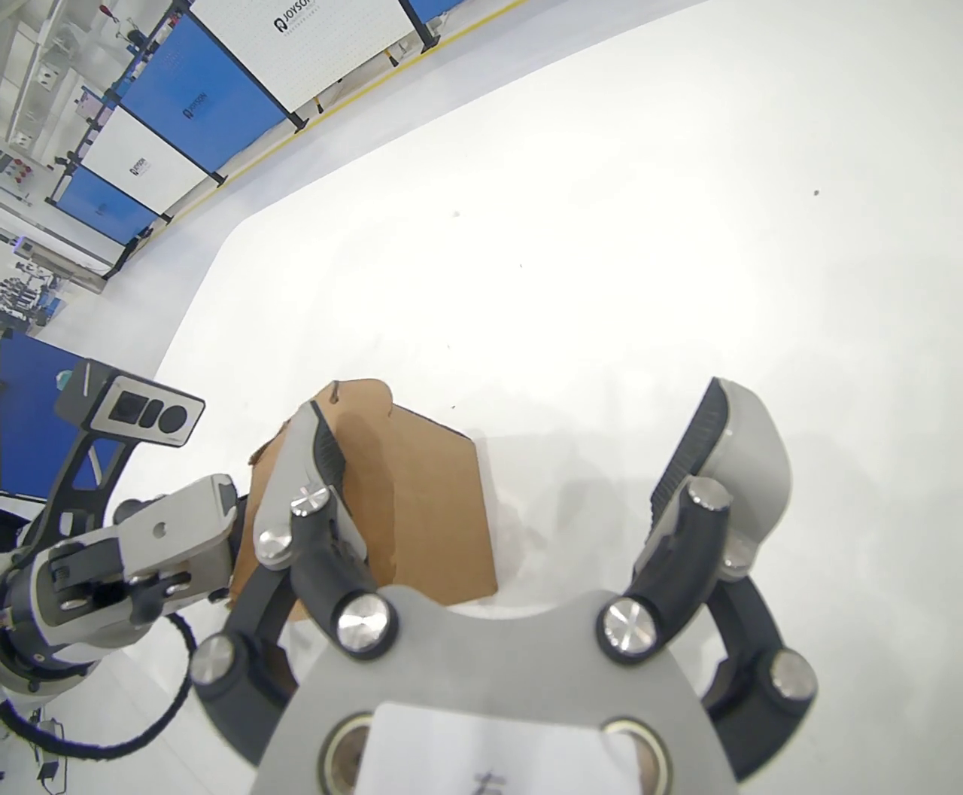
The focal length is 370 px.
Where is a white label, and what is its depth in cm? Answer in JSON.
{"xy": [426, 752], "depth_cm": 4.4}
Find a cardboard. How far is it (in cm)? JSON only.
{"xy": [412, 484], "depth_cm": 13.9}
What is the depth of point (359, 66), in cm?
286.4
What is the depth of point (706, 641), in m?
0.134
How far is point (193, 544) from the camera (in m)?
0.110
